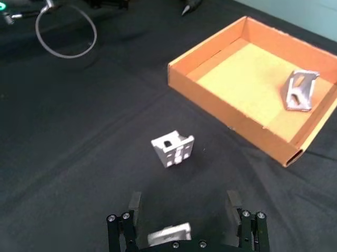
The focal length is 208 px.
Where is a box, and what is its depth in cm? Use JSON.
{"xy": [221, 113], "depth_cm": 27.4}
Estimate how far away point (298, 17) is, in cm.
66.4
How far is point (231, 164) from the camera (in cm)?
24.9
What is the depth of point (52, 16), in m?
0.43
